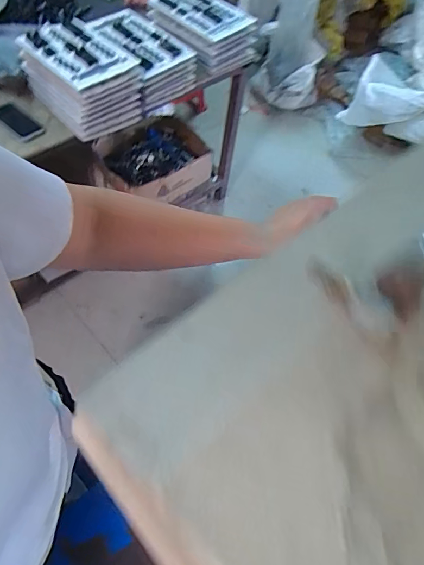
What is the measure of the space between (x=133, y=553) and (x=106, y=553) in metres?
0.028

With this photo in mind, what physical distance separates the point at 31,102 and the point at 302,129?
1.695m

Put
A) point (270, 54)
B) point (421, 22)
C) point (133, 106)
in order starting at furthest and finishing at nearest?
point (270, 54)
point (421, 22)
point (133, 106)

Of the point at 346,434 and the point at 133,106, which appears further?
the point at 133,106

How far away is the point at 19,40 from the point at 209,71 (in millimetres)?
563

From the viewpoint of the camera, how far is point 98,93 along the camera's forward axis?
1.031m

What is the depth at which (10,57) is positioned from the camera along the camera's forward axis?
1.179 meters

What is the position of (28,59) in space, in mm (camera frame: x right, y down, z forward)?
(-518, -629, 1151)

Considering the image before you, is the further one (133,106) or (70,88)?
(133,106)

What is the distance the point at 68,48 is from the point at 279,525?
1289 mm

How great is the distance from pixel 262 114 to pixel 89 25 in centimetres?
152.2

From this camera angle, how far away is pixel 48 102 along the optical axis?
1.160 metres

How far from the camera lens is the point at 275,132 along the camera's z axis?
8.399ft

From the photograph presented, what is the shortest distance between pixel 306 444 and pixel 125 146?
1.998 meters

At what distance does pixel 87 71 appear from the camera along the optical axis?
1.048 metres

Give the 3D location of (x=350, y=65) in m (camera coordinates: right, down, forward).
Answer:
(0.802, -1.260, 2.413)

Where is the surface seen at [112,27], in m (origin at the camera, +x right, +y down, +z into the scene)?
(-0.305, -0.779, 1.249)

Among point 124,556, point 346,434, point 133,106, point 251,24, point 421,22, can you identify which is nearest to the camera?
point 346,434

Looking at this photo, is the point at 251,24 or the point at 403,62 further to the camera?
the point at 403,62

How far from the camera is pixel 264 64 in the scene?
2.482m

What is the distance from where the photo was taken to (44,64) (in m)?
1.067

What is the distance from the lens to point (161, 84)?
1.175 m

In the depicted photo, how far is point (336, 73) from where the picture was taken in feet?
7.954
